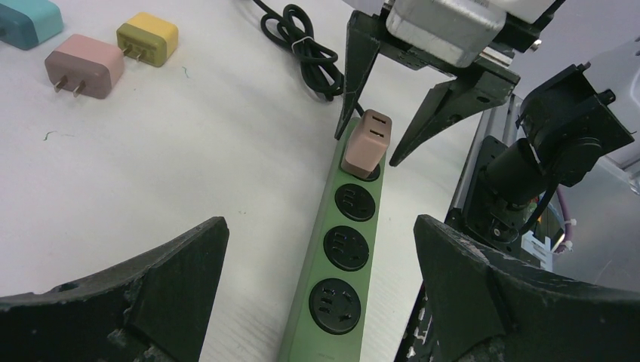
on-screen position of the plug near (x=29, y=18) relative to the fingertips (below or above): above
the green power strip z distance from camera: 20 cm
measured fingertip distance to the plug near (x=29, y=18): 31 cm
